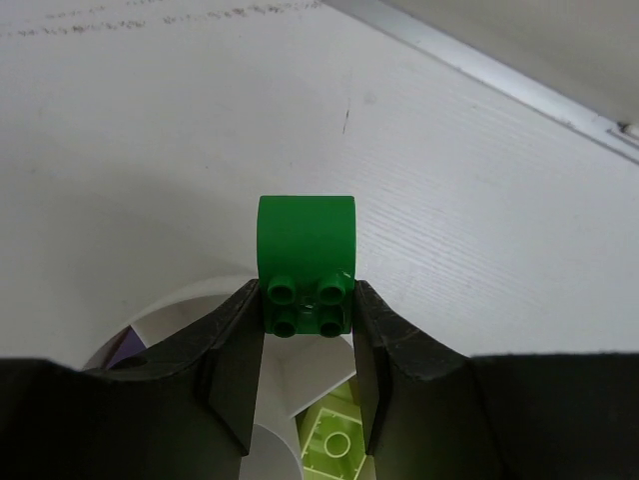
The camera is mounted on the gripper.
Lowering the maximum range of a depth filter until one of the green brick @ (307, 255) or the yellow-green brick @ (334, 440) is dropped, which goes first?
the yellow-green brick
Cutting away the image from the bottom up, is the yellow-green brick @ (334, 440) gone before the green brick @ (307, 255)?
yes
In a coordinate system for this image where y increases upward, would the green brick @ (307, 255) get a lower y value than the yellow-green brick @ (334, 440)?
no
